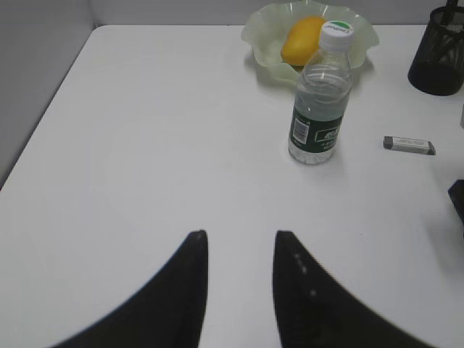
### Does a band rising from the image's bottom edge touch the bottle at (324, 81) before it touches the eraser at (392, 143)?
no

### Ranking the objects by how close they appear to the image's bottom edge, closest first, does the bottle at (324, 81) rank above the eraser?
no

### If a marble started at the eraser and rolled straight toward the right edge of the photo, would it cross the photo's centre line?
no

